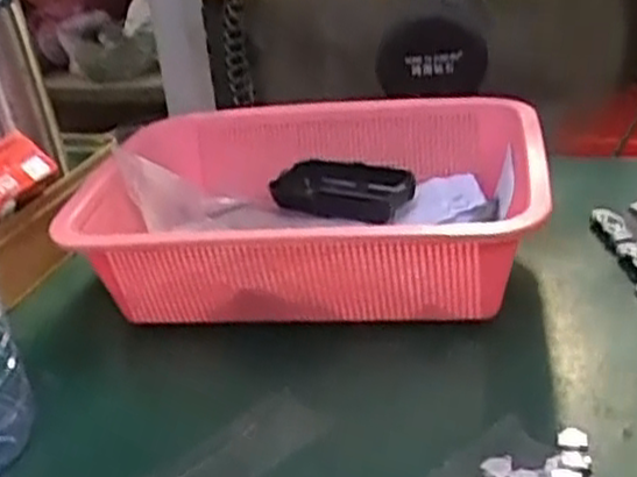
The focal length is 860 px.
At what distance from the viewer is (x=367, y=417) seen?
0.461 metres

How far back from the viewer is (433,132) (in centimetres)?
63.2

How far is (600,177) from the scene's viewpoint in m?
0.697

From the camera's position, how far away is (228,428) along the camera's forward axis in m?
0.472

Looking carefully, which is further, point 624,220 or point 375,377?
point 624,220

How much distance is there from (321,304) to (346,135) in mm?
182

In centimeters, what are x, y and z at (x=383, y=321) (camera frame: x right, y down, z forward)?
(4.0, 5.1, 53.4)

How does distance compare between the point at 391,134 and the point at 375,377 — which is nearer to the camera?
the point at 375,377

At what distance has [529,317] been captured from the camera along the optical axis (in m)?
0.534

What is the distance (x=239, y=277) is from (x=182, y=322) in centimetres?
6.5

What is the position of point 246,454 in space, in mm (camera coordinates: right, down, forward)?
(-37, 112, 449)

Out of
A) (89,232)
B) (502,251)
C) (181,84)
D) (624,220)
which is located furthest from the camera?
(181,84)

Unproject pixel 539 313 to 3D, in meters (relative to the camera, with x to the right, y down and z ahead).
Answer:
(0.137, 0.047, 0.536)

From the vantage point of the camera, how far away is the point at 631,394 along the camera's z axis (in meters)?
0.460

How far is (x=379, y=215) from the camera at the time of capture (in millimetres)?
607

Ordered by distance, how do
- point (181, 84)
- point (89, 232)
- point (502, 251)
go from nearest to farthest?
point (502, 251), point (89, 232), point (181, 84)

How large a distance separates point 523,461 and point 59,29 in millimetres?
1663

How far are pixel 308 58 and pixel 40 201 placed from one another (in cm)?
33.1

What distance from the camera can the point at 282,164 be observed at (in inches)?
26.74

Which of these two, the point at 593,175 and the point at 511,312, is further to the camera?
the point at 593,175

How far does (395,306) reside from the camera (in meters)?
0.518

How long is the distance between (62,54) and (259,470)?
1628 mm

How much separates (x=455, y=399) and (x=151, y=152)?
1.110ft
